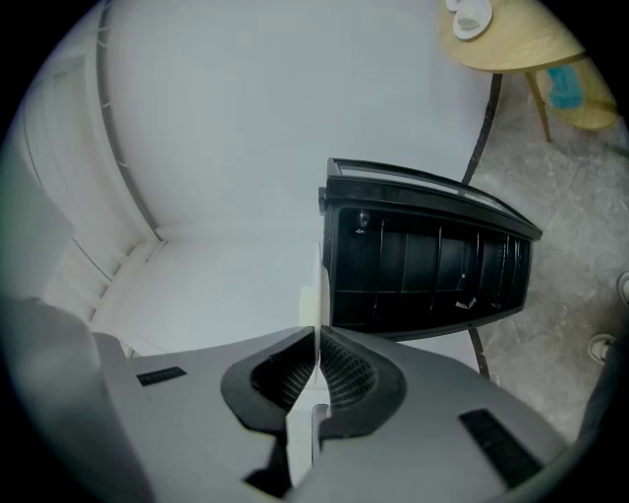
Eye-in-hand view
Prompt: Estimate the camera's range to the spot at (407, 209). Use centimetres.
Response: 35.0 centimetres

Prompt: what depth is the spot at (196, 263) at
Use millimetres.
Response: 1038 millimetres

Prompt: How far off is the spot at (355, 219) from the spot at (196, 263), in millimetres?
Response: 1295 millimetres

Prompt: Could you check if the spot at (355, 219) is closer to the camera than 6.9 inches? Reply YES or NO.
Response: NO

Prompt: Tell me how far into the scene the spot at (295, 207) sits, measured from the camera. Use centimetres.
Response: 104.2 centimetres

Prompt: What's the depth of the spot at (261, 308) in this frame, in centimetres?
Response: 82.2 centimetres

